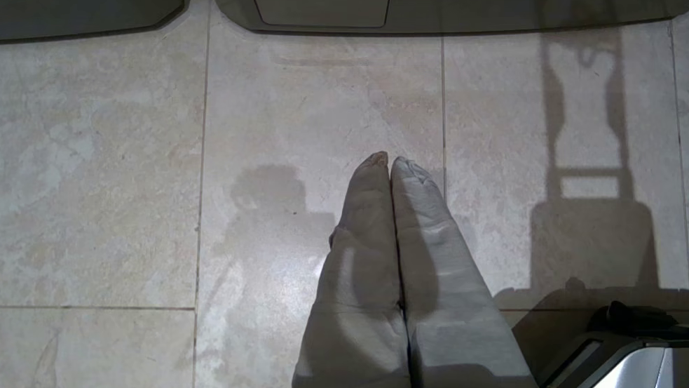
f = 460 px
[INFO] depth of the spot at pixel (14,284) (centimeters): 63.0
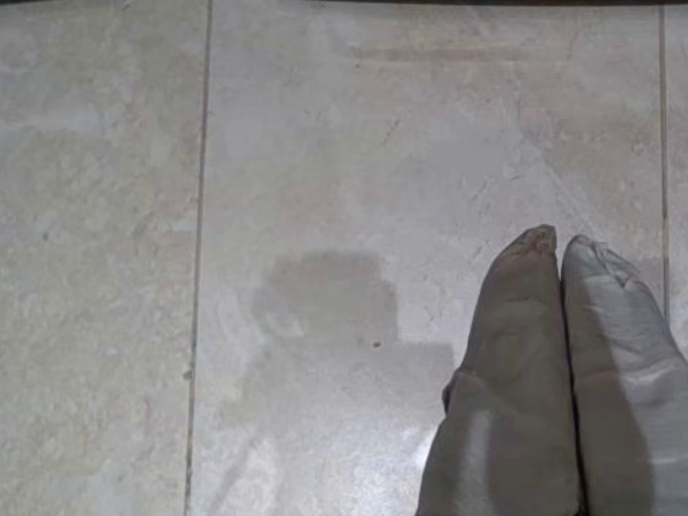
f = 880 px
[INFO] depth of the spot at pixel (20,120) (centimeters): 69.7
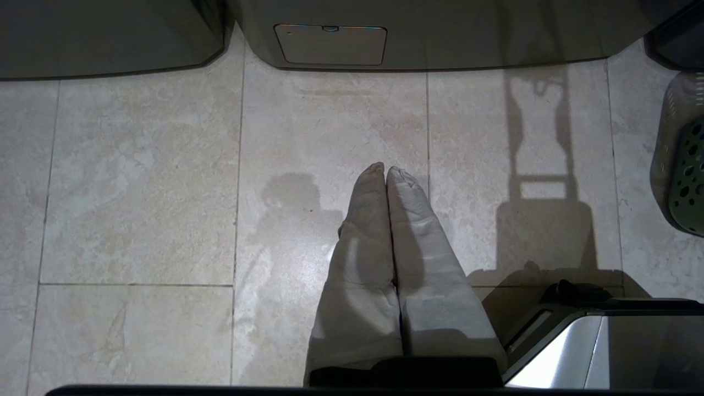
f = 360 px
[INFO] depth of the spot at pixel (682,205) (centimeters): 59.3
